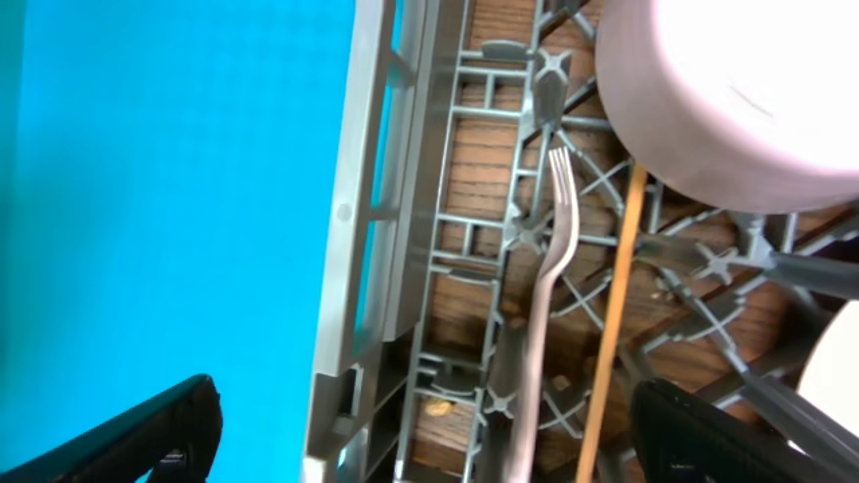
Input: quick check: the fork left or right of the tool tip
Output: right
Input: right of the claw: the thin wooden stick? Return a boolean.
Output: True
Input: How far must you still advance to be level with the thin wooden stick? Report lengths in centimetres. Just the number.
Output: 9.4
